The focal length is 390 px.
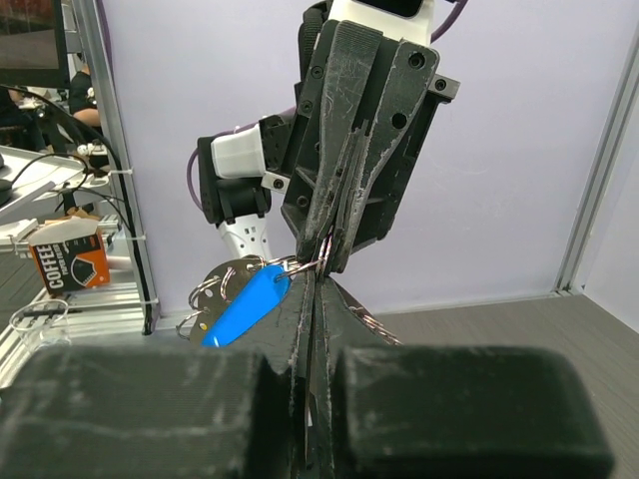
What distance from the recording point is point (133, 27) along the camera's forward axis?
0.617m

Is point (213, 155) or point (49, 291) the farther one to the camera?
point (49, 291)

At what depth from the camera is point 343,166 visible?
0.523ft

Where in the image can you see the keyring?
(305, 263)

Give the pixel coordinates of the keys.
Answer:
(215, 289)

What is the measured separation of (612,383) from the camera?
0.688m

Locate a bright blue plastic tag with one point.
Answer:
(245,304)

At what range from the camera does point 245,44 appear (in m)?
0.655

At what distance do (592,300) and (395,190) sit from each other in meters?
0.973

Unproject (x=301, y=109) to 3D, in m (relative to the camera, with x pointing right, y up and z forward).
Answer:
(-0.011, 0.069, 0.208)

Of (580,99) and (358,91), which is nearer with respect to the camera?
(358,91)

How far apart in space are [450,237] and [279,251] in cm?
39.7

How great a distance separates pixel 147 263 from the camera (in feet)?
2.568

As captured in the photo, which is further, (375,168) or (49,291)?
(49,291)

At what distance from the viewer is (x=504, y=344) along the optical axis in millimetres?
780

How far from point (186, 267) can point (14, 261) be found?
2.618 m

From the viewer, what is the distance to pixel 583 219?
3.032 ft

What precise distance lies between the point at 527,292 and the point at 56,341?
1.097m

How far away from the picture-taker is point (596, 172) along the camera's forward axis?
87.7 cm

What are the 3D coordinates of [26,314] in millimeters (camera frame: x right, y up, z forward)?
(-645, -166, 846)
